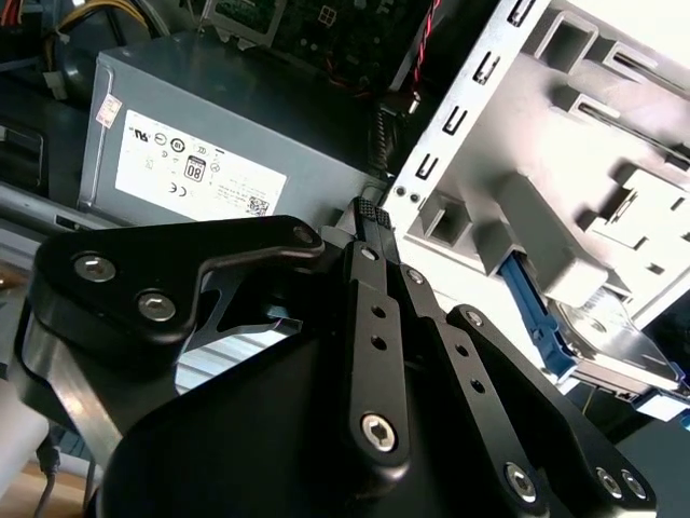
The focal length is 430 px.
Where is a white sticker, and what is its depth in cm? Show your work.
Position in the image: (168, 167)
Endpoints: (121, 148), (273, 211)
Apparent span = √((273 − 121)² + (211 − 148)²) = 165 px
Physical span ≈ 7.8 cm
Distance = focal length × physical span / apparent span = 430 × 7.8 / 165 = 20.3 cm
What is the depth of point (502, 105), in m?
0.332
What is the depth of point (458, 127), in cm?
17.5
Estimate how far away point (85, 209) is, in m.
0.222
